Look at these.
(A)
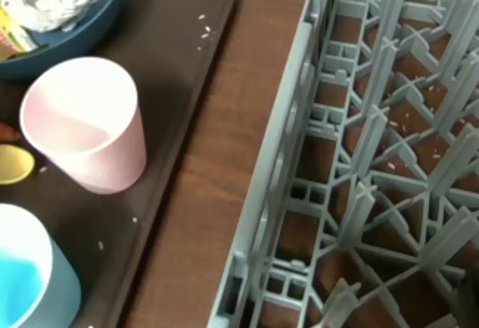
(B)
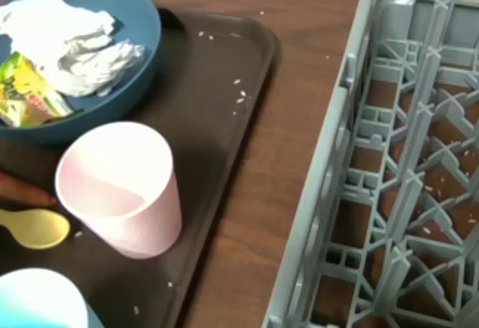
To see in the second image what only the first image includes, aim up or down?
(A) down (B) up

A

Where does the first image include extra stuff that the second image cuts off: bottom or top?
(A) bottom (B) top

A

